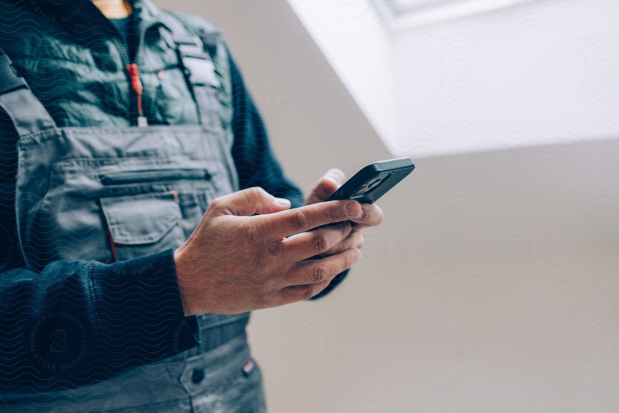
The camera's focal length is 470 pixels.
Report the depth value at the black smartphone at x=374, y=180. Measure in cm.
43.6 cm

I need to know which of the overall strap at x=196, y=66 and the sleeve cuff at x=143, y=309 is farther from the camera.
the overall strap

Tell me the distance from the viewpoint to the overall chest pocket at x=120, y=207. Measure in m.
0.542 m

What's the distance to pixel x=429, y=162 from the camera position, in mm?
577 mm

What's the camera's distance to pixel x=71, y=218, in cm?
52.3 cm

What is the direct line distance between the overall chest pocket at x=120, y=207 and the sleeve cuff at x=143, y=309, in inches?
5.3 in

